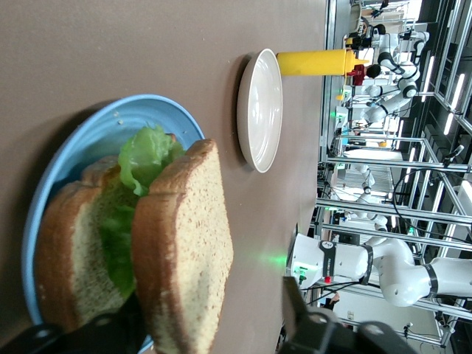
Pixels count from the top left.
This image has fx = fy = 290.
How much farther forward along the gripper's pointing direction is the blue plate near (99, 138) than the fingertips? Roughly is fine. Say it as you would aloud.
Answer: twenty-eight millimetres
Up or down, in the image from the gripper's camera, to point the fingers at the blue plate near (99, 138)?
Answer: up
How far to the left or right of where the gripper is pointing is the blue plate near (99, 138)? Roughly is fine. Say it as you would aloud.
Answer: left eighty millimetres
